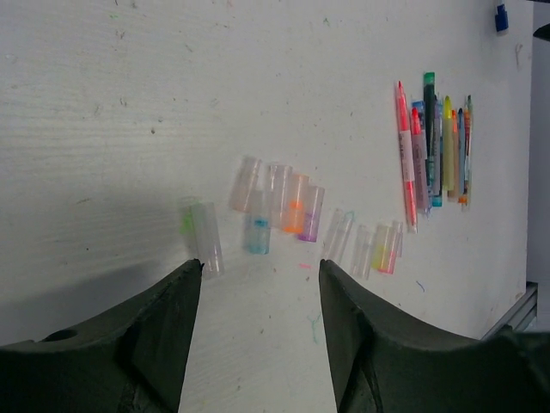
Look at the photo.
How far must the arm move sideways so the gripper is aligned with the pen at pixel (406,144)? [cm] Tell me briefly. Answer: Approximately 12.7 cm right.
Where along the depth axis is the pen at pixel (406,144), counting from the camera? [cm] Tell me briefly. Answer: Maybe 31.3 cm.
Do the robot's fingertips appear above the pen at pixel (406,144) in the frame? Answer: No.
